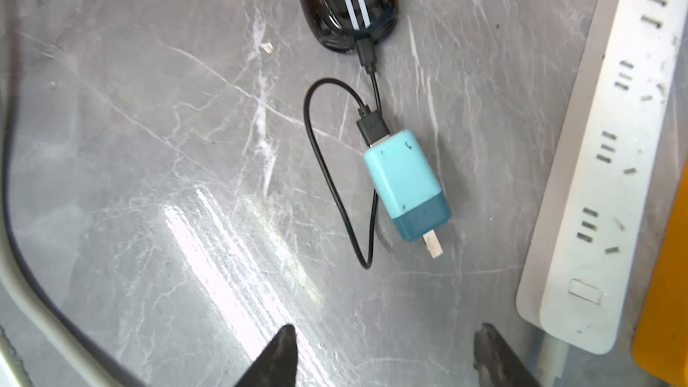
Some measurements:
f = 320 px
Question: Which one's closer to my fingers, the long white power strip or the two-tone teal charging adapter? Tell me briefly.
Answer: the two-tone teal charging adapter

